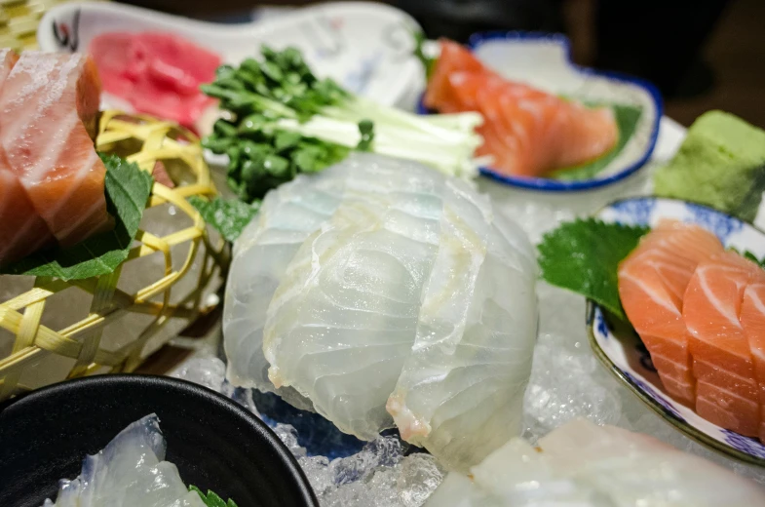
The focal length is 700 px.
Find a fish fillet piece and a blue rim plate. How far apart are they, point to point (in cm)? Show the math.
Fish fillet piece: at (469, 337), depth ≈ 14.7 cm
Blue rim plate: at (573, 82), depth ≈ 28.9 cm
Difference in the image plane ≈ 10.8 cm
Depth difference = 28.9 − 14.7 = 14.2 cm
Straight-line distance = √(difference in the image plane² + depth difference²) = √(10.8² + 14.2²) = 17.8 cm
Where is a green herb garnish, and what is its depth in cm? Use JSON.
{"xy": [319, 126], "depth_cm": 21.0}
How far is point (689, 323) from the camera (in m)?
0.158
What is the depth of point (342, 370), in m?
0.148
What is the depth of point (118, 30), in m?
0.264
